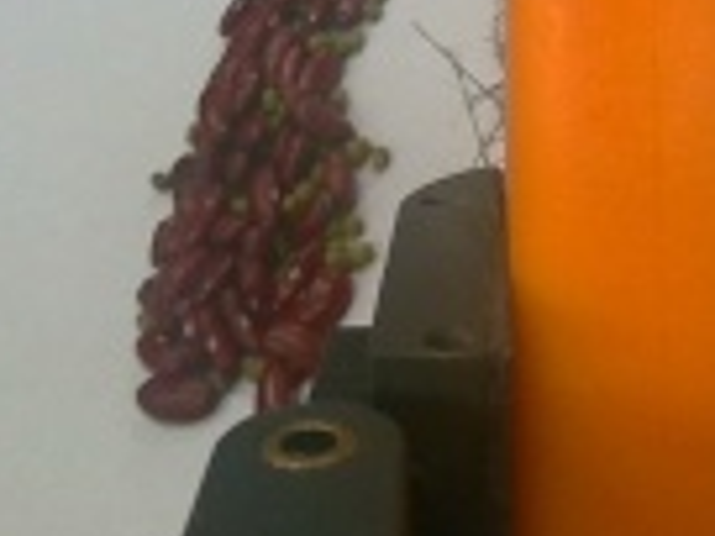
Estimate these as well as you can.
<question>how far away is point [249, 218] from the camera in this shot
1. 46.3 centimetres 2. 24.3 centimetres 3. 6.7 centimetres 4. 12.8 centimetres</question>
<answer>2</answer>
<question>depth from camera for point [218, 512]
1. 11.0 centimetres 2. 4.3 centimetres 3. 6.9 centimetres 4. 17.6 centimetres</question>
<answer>3</answer>
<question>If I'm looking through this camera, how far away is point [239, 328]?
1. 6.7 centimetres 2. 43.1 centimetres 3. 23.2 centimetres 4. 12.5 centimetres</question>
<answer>3</answer>
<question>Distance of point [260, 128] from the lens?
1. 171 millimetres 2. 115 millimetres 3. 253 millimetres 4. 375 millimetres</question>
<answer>3</answer>
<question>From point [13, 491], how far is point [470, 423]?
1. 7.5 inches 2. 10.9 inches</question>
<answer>1</answer>
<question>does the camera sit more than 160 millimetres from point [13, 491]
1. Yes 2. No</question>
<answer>1</answer>
